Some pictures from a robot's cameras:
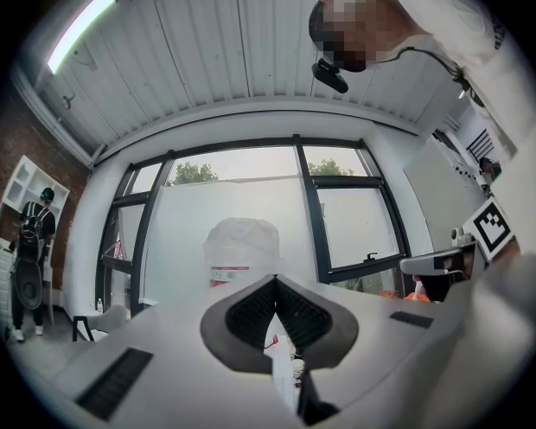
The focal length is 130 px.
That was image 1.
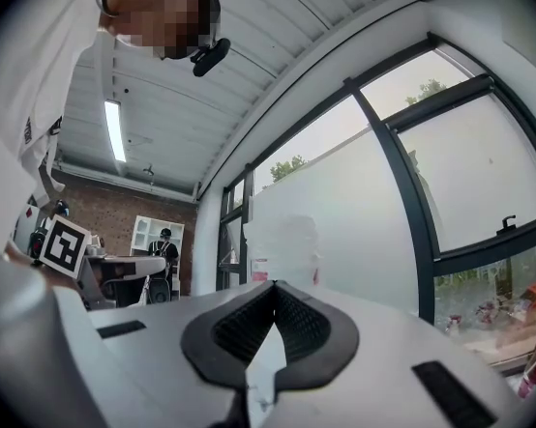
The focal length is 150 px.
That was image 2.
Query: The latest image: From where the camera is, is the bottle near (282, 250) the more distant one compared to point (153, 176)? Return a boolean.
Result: False
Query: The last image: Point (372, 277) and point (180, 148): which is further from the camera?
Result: point (180, 148)
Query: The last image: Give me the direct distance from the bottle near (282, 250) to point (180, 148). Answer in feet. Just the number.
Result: 8.4
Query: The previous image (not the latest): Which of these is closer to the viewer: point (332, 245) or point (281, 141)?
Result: point (332, 245)
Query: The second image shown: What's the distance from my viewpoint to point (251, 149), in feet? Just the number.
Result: 6.2
